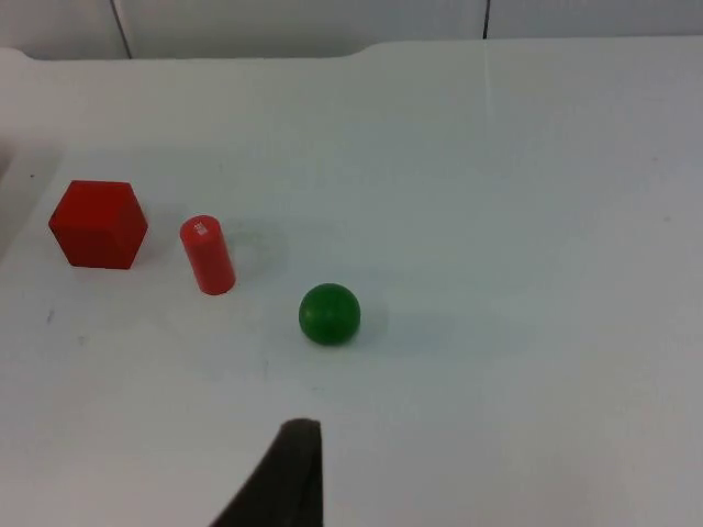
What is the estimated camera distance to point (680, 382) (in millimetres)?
445

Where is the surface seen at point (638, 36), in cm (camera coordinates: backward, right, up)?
(-72.2, 30.8, 26.3)

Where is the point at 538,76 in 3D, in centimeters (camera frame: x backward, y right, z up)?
(-68.3, 19.1, 20.9)

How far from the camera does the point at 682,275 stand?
504mm

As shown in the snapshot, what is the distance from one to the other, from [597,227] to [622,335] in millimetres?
107

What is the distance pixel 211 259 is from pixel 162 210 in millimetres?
123

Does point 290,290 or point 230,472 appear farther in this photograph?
point 290,290

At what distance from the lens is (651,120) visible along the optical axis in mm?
628

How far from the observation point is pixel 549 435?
42.4 centimetres

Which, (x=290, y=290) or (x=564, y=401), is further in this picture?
(x=290, y=290)

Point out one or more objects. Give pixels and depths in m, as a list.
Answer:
- ball (331, 313): 0.454 m

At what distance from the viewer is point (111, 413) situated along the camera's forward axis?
451 mm

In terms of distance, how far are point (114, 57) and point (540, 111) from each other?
48.1 cm

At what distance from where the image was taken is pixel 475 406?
1.444 feet

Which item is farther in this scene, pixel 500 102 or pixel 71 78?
pixel 71 78

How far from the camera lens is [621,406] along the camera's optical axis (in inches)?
17.12

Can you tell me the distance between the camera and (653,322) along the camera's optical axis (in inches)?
18.80

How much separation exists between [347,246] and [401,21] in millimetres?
319
